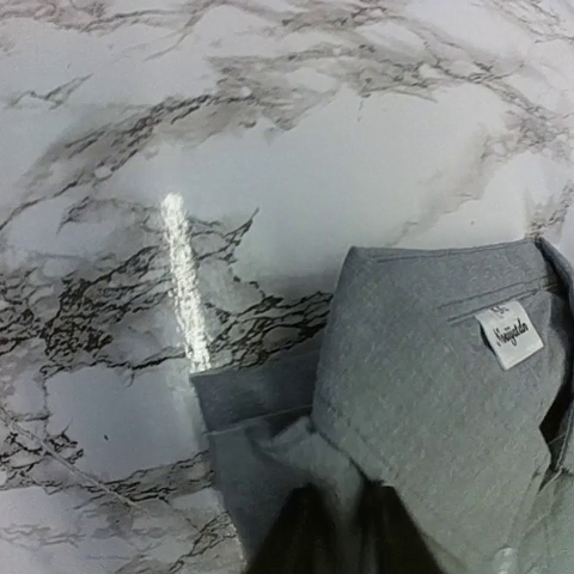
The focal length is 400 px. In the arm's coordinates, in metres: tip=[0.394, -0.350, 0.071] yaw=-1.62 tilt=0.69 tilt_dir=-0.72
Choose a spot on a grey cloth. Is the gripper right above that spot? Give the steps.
Grey cloth: at (407, 401)
Where the gripper would land: (275, 449)
Gap right in the picture ≈ 0.024 m
Gap up in the picture ≈ 0.024 m
Picture right, in the arm's axes = (cos(yaw), sin(yaw)) = (cos(-1.62), sin(-1.62)) = (-0.049, -0.999)
Picture up, in the arm's axes = (-sin(yaw), cos(yaw)) = (0.999, -0.049)
Move = gap right × picture right + gap up × picture up = 0.024 × (-0.049, -0.999) + 0.024 × (0.999, -0.049) = (0.023, -0.025) m
Goal = tip + move = (0.394, -0.350) + (0.023, -0.025) = (0.417, -0.375) m
Length of the move = √(0.023² + (-0.025)²) = 0.034 m
Lined up (within 0.02 m)? 0.034 ≥ 0.02, so no
